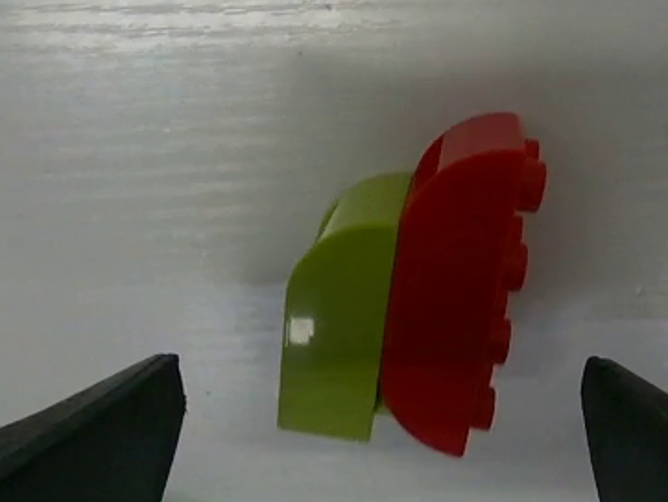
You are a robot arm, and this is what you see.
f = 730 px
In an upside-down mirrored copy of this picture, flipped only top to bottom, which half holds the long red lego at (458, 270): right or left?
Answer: right
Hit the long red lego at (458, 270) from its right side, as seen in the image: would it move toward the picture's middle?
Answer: yes
